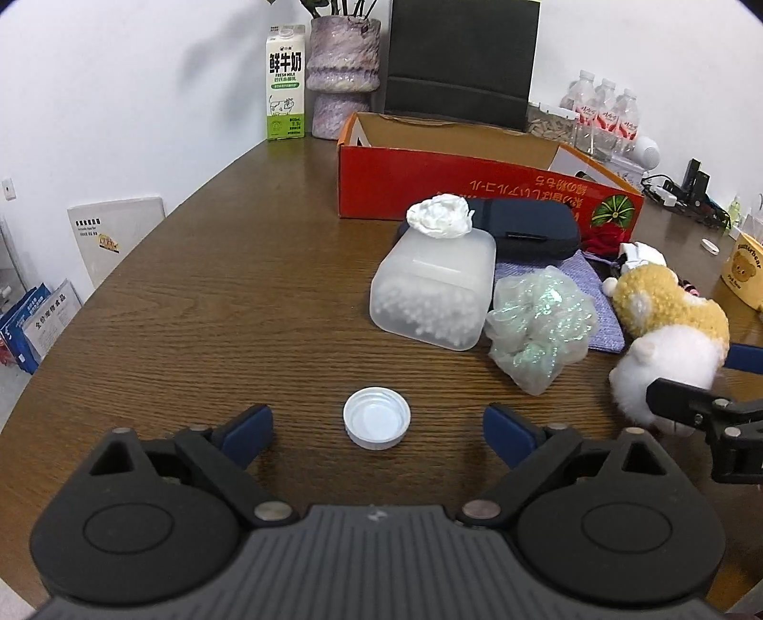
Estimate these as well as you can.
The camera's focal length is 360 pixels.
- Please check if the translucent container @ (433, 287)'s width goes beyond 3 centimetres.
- Yes.
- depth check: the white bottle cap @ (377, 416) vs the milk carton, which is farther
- The milk carton.
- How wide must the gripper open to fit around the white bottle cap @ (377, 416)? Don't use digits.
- Three centimetres.
